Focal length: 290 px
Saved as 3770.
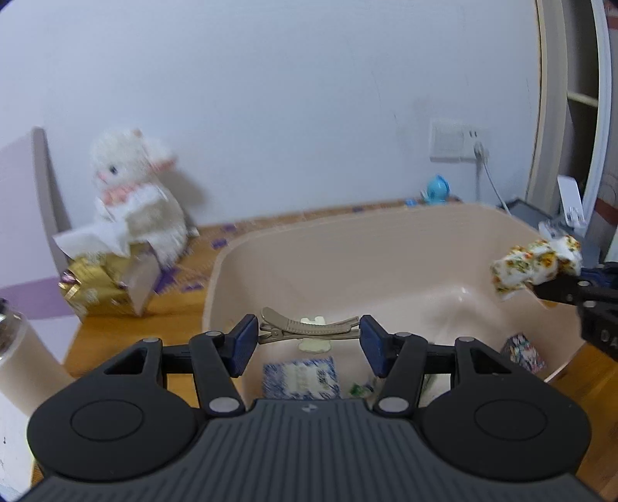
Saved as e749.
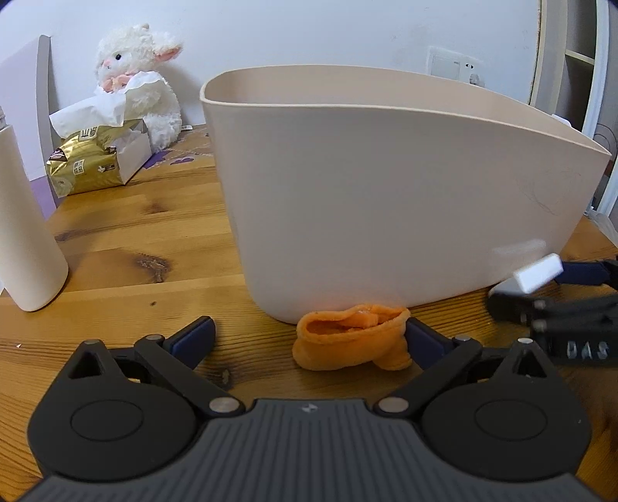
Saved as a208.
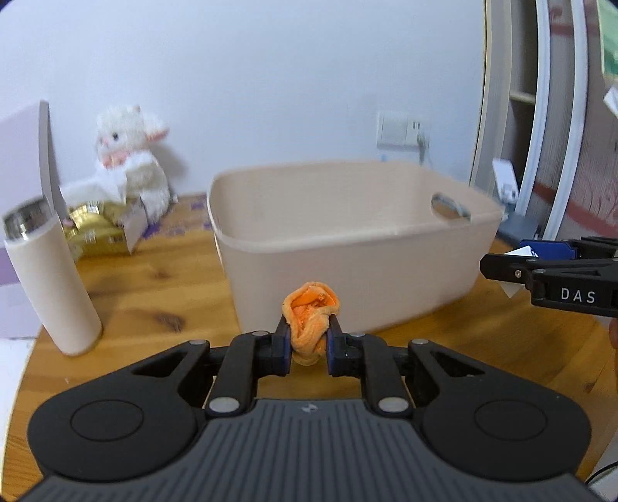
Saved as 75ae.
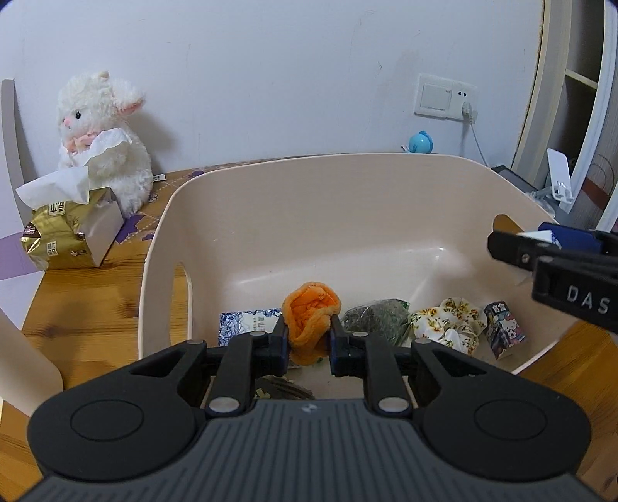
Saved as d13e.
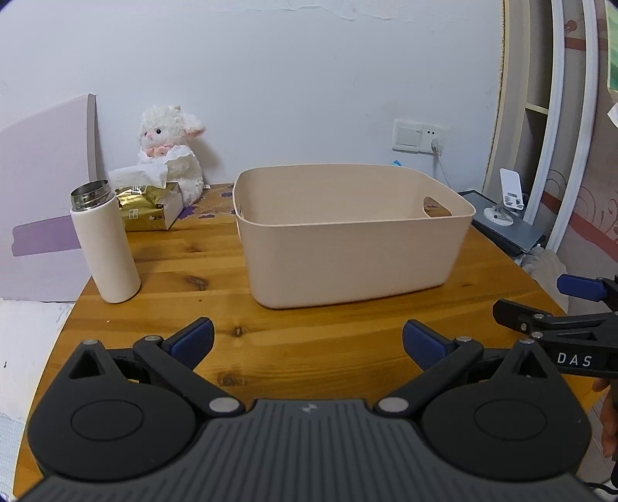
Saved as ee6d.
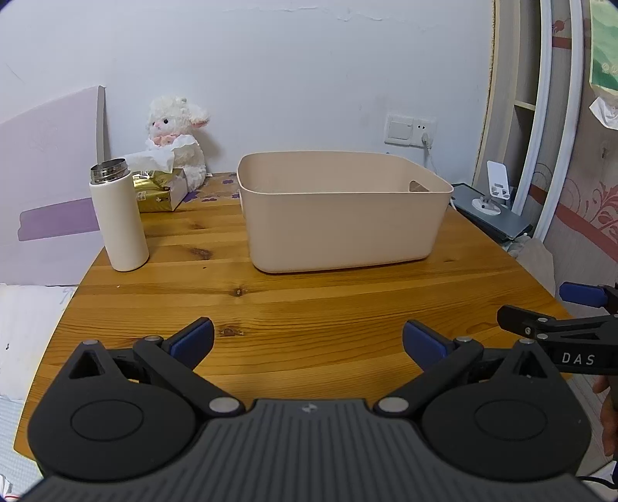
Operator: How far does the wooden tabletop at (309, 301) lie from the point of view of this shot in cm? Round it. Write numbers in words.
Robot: Thirty-four centimetres.
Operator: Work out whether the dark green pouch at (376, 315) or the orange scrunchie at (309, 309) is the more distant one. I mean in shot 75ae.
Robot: The dark green pouch.
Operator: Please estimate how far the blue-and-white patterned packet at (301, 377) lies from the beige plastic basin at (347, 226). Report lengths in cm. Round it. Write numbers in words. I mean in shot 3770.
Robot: Fourteen centimetres.
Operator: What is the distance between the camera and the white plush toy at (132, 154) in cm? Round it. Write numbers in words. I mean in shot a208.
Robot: Forty-two centimetres.
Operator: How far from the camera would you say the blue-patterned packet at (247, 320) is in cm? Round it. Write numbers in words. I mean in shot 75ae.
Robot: Twenty-two centimetres.
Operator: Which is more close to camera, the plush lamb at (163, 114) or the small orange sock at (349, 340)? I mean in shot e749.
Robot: The small orange sock.
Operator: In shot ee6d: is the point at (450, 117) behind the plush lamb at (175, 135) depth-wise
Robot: Yep.
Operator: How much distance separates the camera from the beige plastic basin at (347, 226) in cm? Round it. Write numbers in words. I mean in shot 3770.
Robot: Twenty-six centimetres.
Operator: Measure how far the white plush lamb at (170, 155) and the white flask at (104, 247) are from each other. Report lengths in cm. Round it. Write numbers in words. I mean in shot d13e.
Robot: Thirty centimetres.
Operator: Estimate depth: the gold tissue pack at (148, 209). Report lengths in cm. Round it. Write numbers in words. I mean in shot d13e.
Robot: Forty-six centimetres.
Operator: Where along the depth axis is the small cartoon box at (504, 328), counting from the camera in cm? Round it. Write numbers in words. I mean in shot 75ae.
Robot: Twenty-one centimetres.
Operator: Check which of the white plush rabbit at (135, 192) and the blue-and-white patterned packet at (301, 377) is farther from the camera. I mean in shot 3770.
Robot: The white plush rabbit.
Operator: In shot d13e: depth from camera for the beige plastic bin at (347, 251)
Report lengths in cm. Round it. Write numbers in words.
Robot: Twenty-eight centimetres.
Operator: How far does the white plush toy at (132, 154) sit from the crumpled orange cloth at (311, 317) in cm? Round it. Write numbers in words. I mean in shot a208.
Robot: Forty-seven centimetres.
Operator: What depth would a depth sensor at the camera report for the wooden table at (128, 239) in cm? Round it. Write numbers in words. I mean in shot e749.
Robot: Twenty-two centimetres.
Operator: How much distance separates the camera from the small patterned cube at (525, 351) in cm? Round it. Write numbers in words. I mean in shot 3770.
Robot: Twenty-one centimetres.
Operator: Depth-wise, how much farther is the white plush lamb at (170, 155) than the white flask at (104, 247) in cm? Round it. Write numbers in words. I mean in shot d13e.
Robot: Twenty-three centimetres.
